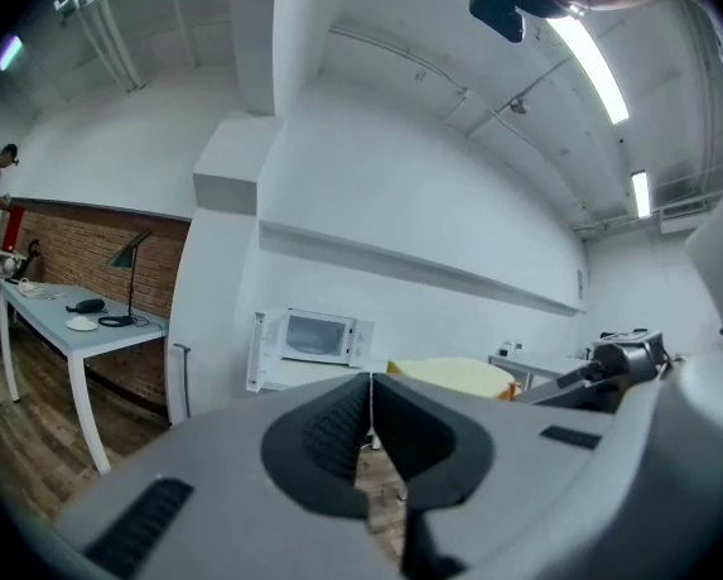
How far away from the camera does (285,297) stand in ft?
3.940

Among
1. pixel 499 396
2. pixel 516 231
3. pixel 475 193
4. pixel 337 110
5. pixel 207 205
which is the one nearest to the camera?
pixel 499 396

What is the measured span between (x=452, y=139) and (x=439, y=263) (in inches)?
54.60

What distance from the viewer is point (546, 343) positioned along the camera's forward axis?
6.592 ft

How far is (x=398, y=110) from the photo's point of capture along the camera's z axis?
1.338 meters

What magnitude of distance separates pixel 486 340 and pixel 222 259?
7.323ft

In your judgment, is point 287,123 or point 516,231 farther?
point 516,231

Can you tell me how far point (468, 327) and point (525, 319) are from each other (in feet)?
3.428

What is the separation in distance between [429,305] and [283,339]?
110.9cm

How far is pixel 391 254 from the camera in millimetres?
1354

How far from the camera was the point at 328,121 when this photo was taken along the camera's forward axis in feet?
3.804

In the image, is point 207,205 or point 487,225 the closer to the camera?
point 207,205

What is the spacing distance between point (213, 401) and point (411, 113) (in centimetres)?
274.6

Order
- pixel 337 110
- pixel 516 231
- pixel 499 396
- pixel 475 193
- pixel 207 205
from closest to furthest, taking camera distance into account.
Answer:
pixel 499 396
pixel 207 205
pixel 337 110
pixel 475 193
pixel 516 231

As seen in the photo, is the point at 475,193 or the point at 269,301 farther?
the point at 475,193

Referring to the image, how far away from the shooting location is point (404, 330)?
140.9 centimetres

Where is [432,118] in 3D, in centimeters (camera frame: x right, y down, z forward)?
(69.8, -176.1, 145.0)

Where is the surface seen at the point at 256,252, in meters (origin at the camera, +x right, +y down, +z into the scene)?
(-0.669, -0.236, 1.127)

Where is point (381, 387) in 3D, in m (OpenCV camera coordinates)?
(0.011, 0.054, 0.100)

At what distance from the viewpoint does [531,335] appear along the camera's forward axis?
188.7 cm

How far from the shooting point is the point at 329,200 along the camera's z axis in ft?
3.751

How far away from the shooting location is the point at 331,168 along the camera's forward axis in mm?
1153

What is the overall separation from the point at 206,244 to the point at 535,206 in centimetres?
350.8
